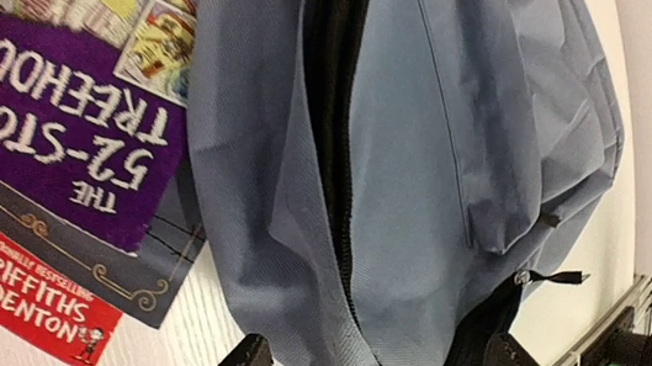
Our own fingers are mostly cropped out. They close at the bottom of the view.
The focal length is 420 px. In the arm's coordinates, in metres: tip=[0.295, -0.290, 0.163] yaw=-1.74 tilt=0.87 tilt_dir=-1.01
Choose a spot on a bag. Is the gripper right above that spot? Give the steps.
Bag: pixel (407, 122)
Where the gripper would land: (250, 283)
Error right in the image ≈ 0.118 m
Error up in the image ≈ 0.077 m
Image right, in the arm's axes = (cos(yaw), sin(yaw)) = (cos(-1.74), sin(-1.74)) = (-0.168, -0.986)
Image up, in the arm's axes = (-sin(yaw), cos(yaw)) = (0.986, -0.168)
Move = error right * image right + error up * image up = 0.118 * (-0.168, -0.986) + 0.077 * (0.986, -0.168) = (0.056, -0.129) m
Target = tip + move = (0.295, -0.290) + (0.056, -0.129) = (0.351, -0.419) m
Distance to move = sqrt(0.056^2 + (-0.129)^2) = 0.141 m
Lined up (within 0.02 m)? 0.141 >= 0.02, so no
